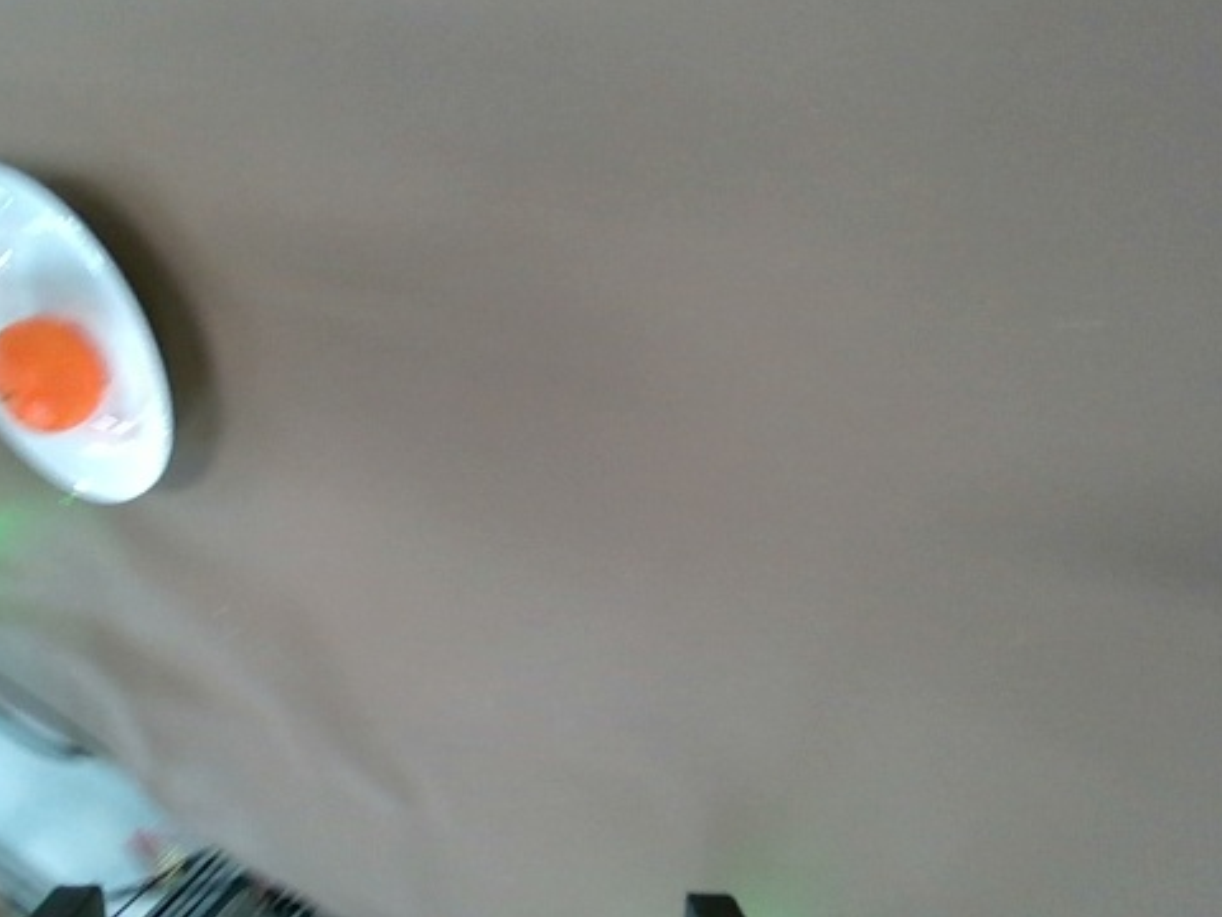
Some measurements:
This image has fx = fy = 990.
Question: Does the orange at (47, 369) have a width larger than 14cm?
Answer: no

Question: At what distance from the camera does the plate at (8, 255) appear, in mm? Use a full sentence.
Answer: The camera sees the plate at (8, 255) at a depth of 636mm.

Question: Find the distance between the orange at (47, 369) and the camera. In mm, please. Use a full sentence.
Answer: From the viewpoint of this photo, the orange at (47, 369) is 618mm away.

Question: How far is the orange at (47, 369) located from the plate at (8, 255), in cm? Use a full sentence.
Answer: The distance of the orange at (47, 369) from the plate at (8, 255) is about 8.7cm.

